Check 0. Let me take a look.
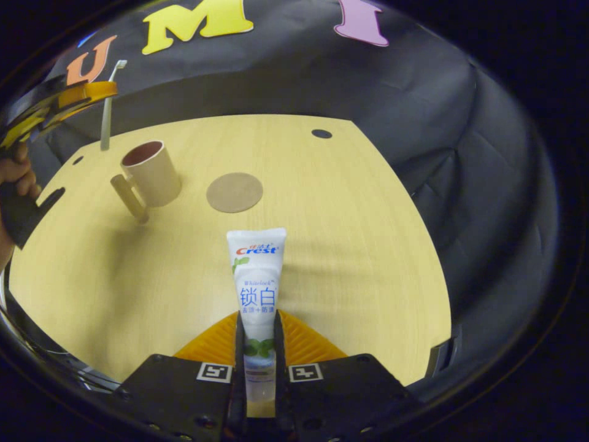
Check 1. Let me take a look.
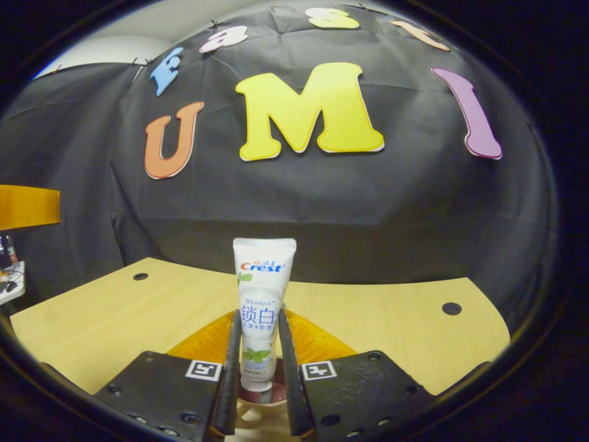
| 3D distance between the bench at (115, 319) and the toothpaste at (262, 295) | 42.0 cm |
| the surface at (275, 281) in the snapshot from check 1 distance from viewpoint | 10.7 cm |
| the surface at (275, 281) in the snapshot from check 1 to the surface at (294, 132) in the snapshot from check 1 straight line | 44.6 cm |
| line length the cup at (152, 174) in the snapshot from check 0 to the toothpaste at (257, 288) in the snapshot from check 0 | 25.7 cm |
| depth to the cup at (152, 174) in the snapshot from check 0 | 23.7 cm |
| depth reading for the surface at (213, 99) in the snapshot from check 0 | 46.6 cm |
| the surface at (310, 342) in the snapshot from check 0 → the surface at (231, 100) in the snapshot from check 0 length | 67.0 cm |
